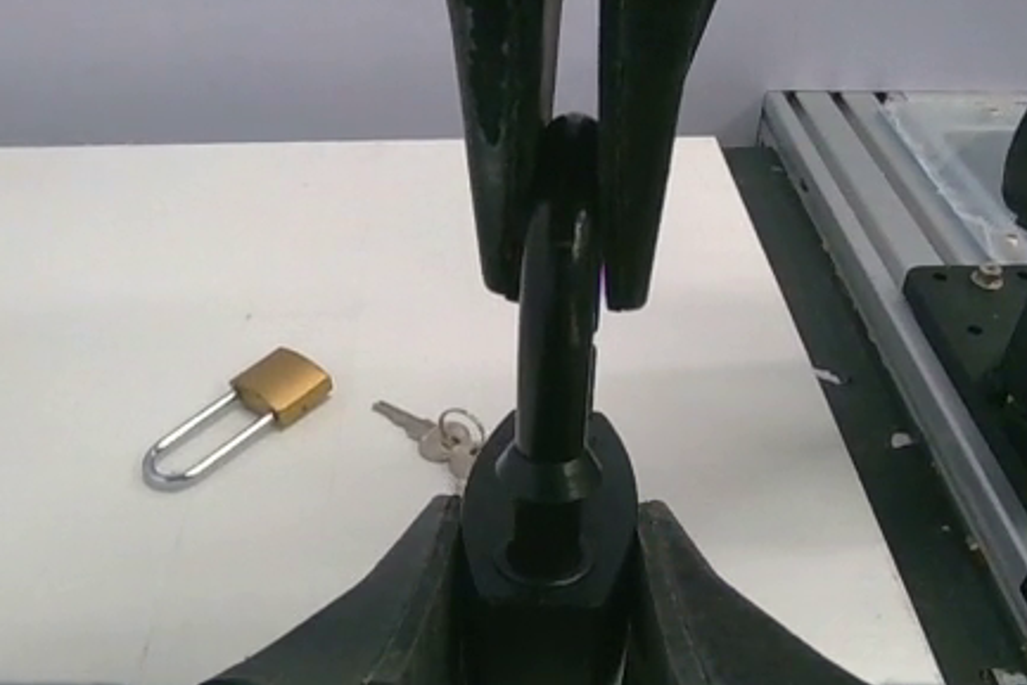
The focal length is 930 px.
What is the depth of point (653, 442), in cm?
34.8
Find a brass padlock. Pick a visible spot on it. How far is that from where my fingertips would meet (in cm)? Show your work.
Where the fingertips would meet: pixel (546, 517), depth ~ 14.9 cm
Brass padlock: pixel (283, 387), depth ~ 34.8 cm
Forward = object depth - fingertip depth = 34.8 - 14.9 = 19.9 cm
Right of the fingertips ~ -10.5 cm
Down from the fingertips ~ -2.4 cm
Total distance = sqrt(forward**2 + right**2 + down**2) = sqrt(19.9**2 + (-10.5)**2 + (-2.4)**2) = 22.6 cm
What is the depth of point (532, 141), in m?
0.097
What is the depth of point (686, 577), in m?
0.107
